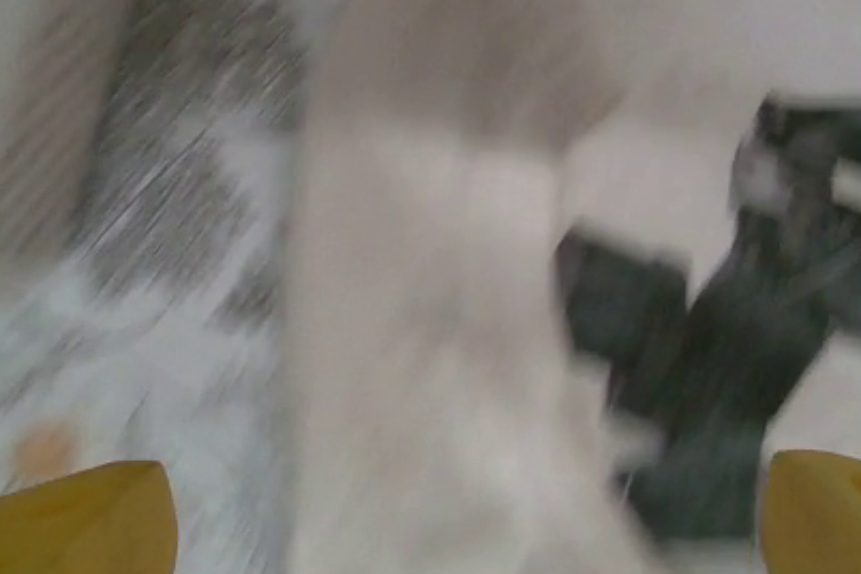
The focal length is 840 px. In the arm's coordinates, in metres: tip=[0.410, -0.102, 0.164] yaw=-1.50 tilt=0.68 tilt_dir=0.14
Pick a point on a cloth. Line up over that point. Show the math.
Cloth: pixel (465, 380)
Going straight down, the gripper lands at: (490, 423)
Offset right in the image ≈ -0.006 m
Offset up in the image ≈ 0.011 m
Image right, in the arm's axes = (cos(yaw), sin(yaw)) = (cos(-1.50), sin(-1.50)) = (0.071, -0.997)
Image up, in the arm's axes = (-sin(yaw), cos(yaw)) = (0.997, 0.071)
Move = offset right × image right + offset up × image up = -0.006 × (0.071, -0.997) + 0.011 × (0.997, 0.071) = (0.011, 0.007) m
Target = tip + move = (0.410, -0.102) + (0.011, 0.007) = (0.421, -0.095) m
Length of the move = √(0.011² + 0.007²) = 0.013 m
Lined up before moving (within 0.02 m)? 0.013 < 0.02, so yes
